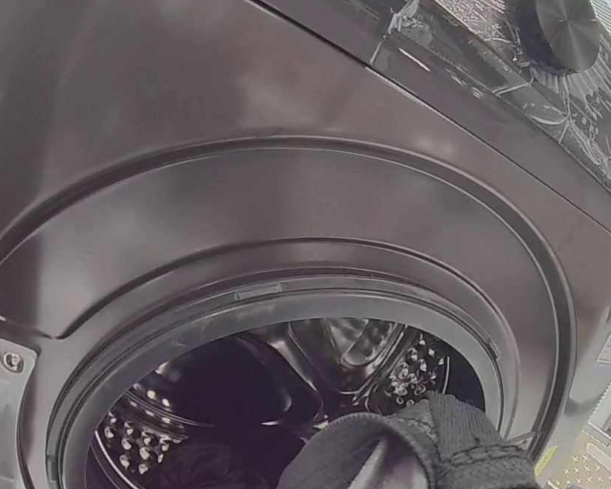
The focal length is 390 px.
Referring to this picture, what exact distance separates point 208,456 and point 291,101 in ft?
1.398

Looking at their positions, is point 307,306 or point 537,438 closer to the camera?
point 307,306

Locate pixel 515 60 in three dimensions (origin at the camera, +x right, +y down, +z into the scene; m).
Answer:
(0.100, -0.093, 0.159)

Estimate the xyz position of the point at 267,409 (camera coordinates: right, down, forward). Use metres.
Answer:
(-0.064, 0.241, 0.570)

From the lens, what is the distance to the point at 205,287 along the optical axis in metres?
0.184

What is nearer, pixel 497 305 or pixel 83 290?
pixel 83 290

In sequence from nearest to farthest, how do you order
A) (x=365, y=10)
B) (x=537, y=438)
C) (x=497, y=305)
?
(x=365, y=10) → (x=497, y=305) → (x=537, y=438)

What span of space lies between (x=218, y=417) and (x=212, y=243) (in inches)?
17.29

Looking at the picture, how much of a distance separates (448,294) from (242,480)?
354mm

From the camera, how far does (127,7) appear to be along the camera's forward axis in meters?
0.132

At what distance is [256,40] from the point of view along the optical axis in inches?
5.72

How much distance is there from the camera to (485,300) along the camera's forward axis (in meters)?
0.231

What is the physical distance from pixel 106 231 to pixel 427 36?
16.2 centimetres

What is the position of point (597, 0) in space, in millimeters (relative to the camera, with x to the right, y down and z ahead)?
(988, -891, 944)

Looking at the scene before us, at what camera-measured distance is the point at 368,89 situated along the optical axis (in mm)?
160

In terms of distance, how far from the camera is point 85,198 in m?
0.158

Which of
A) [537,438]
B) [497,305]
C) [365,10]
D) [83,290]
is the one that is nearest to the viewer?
[365,10]

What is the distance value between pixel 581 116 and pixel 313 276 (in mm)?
180

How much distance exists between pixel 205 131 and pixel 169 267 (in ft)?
0.205

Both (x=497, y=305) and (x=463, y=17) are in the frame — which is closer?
(x=463, y=17)

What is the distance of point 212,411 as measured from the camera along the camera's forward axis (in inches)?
21.13

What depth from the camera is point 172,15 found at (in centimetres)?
13.7

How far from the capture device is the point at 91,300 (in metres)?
0.177
